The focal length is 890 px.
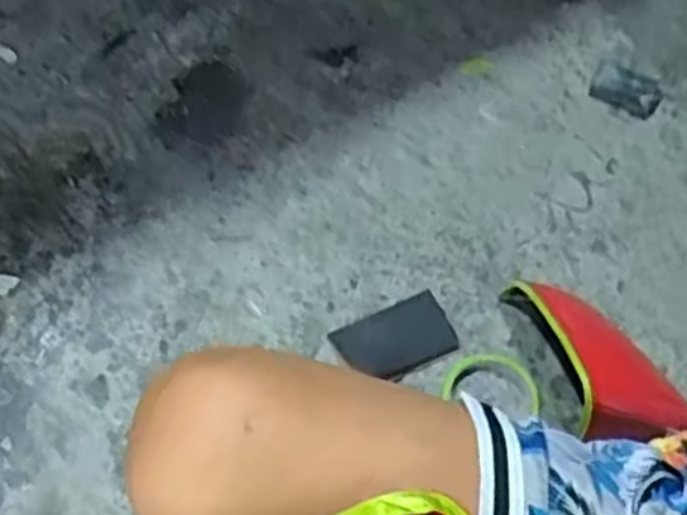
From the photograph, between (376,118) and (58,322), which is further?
(376,118)

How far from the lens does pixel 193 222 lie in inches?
36.87

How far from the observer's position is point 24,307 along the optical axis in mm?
885

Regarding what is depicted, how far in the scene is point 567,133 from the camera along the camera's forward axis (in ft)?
3.345

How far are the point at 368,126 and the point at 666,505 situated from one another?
0.635 meters

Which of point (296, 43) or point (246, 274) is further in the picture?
point (296, 43)

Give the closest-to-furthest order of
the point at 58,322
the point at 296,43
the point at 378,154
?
the point at 58,322 < the point at 378,154 < the point at 296,43

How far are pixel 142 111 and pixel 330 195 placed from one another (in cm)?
23.8

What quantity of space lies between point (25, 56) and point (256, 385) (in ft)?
2.474

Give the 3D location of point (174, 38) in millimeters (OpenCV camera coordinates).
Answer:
(-201, -261, 1051)

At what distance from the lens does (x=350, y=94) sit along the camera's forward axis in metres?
1.047

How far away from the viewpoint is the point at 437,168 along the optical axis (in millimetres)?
987

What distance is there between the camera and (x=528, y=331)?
904mm

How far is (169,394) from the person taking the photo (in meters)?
0.420

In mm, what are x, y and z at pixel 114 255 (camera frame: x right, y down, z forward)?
(-238, -2, 918)

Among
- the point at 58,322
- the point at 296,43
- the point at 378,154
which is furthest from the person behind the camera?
the point at 296,43

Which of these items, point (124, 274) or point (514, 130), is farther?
point (514, 130)

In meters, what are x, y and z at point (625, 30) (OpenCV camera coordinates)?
(0.343, -0.276, 1.096)

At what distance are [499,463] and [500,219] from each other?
0.554 metres

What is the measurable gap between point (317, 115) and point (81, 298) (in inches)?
13.14

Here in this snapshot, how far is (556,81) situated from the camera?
1059 millimetres

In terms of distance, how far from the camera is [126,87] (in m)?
1.018

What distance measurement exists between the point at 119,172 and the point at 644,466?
2.167 feet
